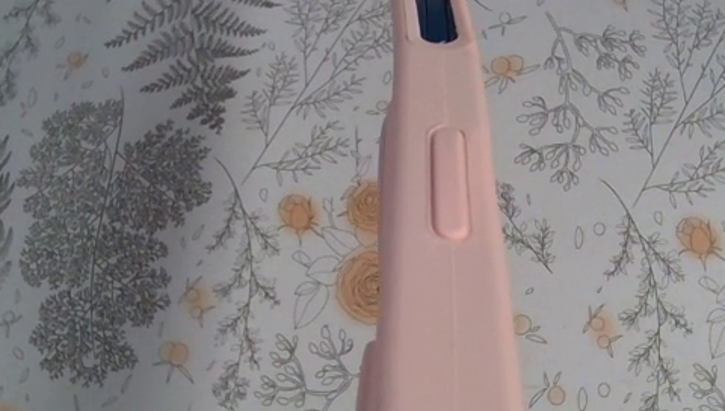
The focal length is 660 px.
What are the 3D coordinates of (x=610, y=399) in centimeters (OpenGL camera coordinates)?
(11.8, -9.2, -29.8)

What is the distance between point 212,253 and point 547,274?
0.563 ft

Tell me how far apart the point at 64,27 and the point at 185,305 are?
0.18 meters

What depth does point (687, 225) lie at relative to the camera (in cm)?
31.4

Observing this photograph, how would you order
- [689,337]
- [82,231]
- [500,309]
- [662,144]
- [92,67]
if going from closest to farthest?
[500,309] → [689,337] → [662,144] → [82,231] → [92,67]

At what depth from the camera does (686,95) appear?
1.091 feet

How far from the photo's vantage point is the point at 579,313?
12.24 inches

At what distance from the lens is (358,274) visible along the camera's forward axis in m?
0.33

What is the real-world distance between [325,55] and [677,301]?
0.23 m

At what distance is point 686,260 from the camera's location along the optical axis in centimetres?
31.0

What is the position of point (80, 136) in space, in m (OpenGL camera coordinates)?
(-0.154, 0.037, -0.375)

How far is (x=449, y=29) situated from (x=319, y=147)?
25.9cm

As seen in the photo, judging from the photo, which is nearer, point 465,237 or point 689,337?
point 465,237

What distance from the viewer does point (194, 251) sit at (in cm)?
34.8

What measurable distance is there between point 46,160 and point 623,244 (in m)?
0.31

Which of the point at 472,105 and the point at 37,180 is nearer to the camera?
the point at 472,105

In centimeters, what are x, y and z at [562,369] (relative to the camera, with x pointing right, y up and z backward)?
(9.7, -7.9, -30.5)

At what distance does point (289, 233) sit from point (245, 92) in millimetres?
84

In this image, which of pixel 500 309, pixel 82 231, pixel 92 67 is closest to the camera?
pixel 500 309

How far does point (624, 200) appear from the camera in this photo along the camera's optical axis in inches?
12.70

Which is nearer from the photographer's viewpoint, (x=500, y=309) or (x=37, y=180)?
(x=500, y=309)

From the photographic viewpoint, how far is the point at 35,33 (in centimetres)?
39.7

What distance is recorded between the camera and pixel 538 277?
1.045ft
